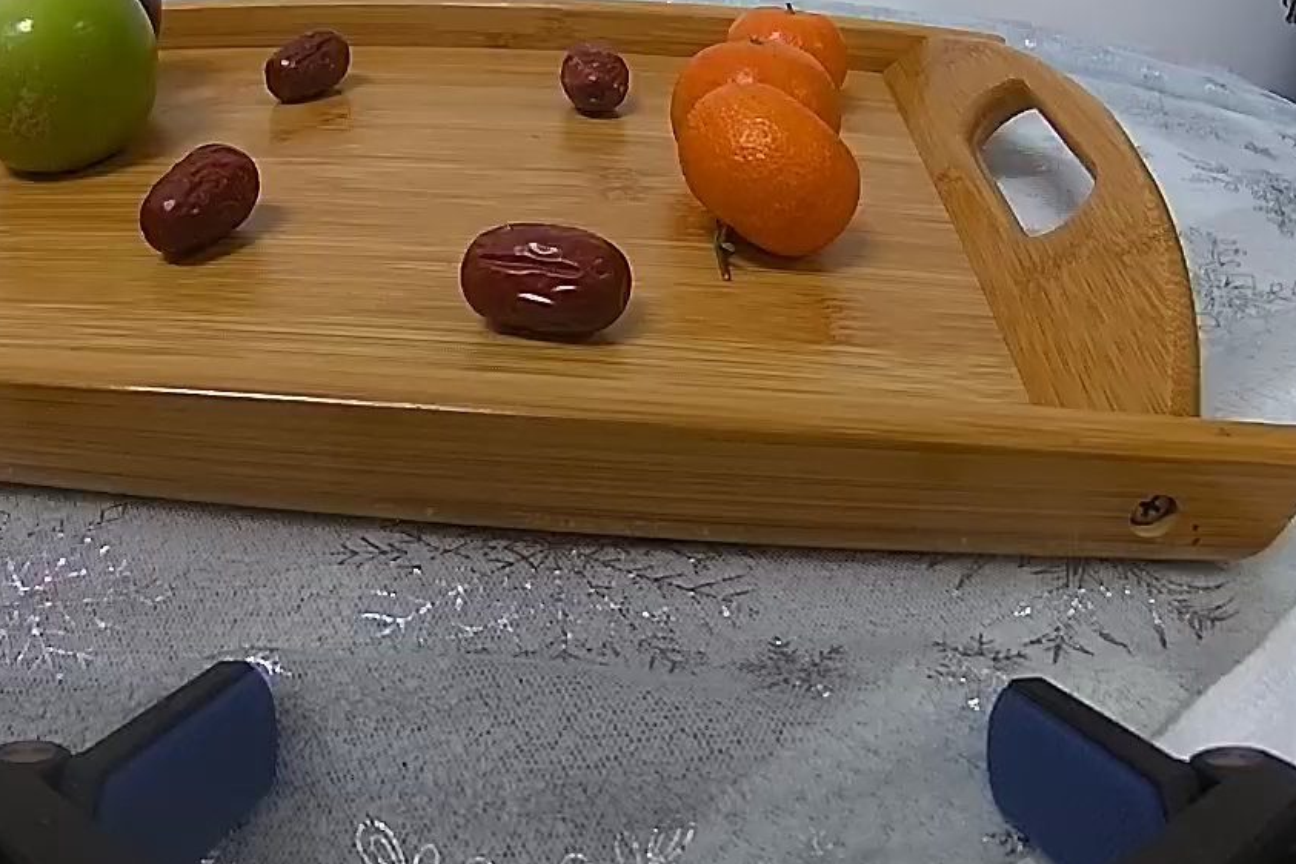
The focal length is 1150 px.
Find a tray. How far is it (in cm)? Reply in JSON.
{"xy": [1053, 371], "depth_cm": 20.9}
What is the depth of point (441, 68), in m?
0.366
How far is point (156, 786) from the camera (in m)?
0.102
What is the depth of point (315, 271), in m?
0.242
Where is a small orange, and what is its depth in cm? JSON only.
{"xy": [764, 163], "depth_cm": 23.4}
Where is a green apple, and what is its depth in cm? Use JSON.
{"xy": [54, 59], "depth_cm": 26.1}
